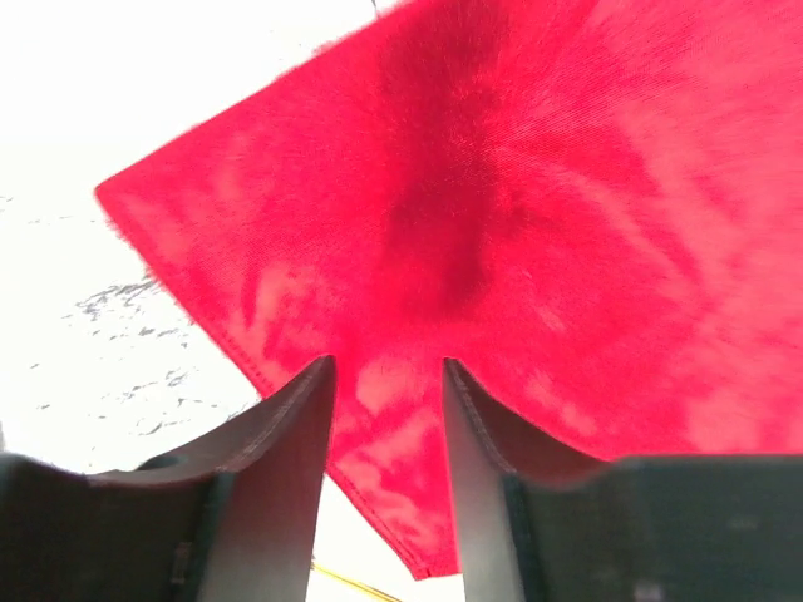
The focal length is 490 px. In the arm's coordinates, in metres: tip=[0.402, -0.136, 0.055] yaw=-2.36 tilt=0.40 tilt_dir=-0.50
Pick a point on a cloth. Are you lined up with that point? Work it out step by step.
Cloth: pixel (545, 193)
Spot straight below the gripper: (398, 313)
Offset right in the picture ≈ 0.046 m
Offset up in the picture ≈ 0.047 m
Picture right, in the arm's axes = (cos(yaw), sin(yaw)) = (cos(-2.36), sin(-2.36)) = (-0.710, -0.704)
Picture up, in the arm's axes = (-sin(yaw), cos(yaw)) = (0.704, -0.710)
Move = offset right × picture right + offset up × picture up = 0.046 × (-0.710, -0.704) + 0.047 × (0.704, -0.710) = (0.000, -0.066) m
New position = tip + move = (0.402, -0.136) + (0.000, -0.066) = (0.402, -0.202) m
Distance to move = √(0.000² + (-0.066)²) = 0.066 m
Lined up (within 0.02 m)? 0.066 ≥ 0.02, so no
